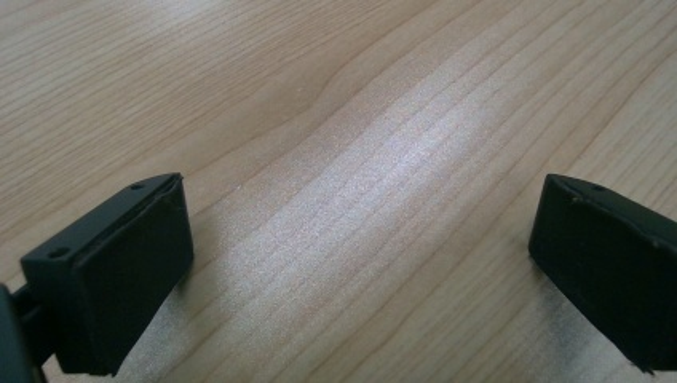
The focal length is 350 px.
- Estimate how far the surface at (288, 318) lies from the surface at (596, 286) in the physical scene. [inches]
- The distance is about 2.7 inches.
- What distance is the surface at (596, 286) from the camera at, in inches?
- Close to 2.7 inches.
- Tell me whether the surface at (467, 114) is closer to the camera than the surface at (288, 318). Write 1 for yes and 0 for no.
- 0
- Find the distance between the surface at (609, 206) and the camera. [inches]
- It's roughly 2.6 inches from the lens.
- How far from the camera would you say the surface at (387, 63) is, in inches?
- Close to 4.8 inches.
